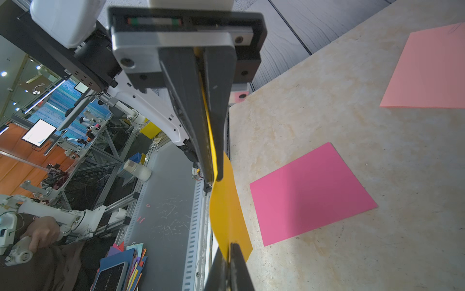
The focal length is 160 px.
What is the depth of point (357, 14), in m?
0.490
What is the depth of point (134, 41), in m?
0.091
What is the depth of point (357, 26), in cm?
49.4
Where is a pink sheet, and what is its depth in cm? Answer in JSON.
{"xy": [312, 193], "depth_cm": 32.9}
